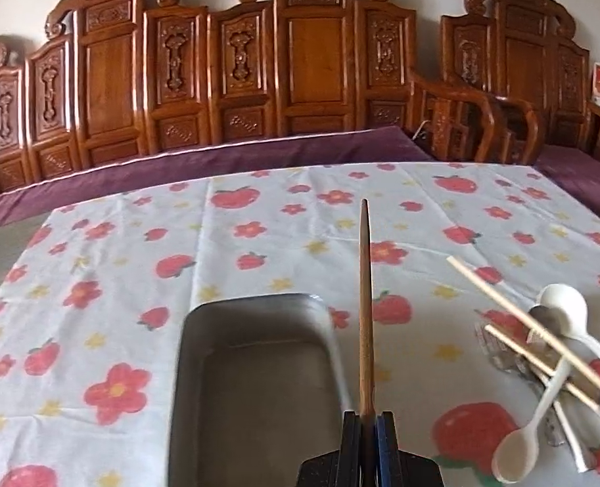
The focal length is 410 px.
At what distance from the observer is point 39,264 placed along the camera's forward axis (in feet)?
1.762

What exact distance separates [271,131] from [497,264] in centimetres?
102.3

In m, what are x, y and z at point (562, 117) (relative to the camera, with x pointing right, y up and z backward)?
(1.039, 0.584, -1.365)

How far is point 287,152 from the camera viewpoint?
1163 mm

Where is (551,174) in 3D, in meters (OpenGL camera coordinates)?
(0.697, 0.231, -0.987)

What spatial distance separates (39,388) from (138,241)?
269mm

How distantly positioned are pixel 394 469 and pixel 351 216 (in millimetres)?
512

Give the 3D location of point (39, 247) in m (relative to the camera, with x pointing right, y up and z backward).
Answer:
(-0.442, 0.017, -0.582)

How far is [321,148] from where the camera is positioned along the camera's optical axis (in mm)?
1192

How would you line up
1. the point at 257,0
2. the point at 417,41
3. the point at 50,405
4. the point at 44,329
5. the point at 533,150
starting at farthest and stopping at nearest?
the point at 417,41 > the point at 257,0 > the point at 533,150 > the point at 44,329 > the point at 50,405

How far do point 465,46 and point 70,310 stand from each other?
146.8cm

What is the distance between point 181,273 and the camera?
47.8cm

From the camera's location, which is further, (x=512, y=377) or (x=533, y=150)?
(x=533, y=150)

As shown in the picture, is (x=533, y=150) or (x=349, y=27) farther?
(x=349, y=27)

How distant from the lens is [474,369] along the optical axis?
1.067ft

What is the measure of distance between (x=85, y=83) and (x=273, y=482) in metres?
1.432

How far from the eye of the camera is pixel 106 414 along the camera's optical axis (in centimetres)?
30.5

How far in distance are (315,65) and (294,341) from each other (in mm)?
1153

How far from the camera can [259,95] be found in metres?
1.292

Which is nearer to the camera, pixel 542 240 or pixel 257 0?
pixel 542 240

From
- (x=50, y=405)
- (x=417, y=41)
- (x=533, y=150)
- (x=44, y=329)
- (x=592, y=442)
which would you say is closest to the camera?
(x=592, y=442)

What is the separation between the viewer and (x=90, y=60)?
1187 millimetres

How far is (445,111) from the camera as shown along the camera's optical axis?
1063 millimetres
